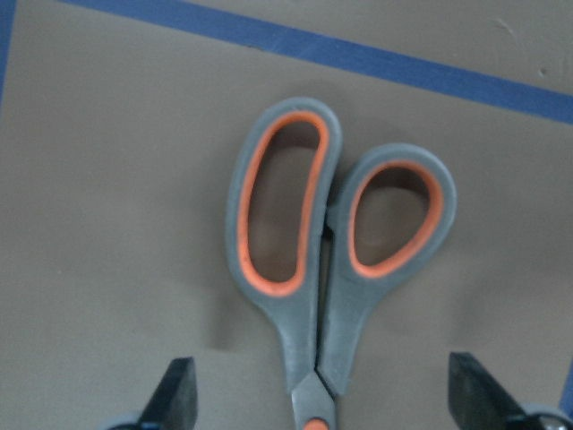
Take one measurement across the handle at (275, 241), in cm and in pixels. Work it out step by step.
True span ≈ 3.5 cm
Opposite edges: (226, 236), (318, 247)
Apparent span = sqrt((318 - 226)^2 + (247 - 236)^2) = 93 px
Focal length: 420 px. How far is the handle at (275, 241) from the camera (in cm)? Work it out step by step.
Distance from the camera = focal length * true span / apparent span = 420 * 3.5 / 93 = 15.8 cm
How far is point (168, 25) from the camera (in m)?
0.150
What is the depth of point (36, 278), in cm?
15.9
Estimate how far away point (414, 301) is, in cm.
16.1
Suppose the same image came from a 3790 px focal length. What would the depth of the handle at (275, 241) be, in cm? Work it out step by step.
Distance from the camera = focal length * true span / apparent span = 3790 * 3.5 / 93 = 142.6 cm
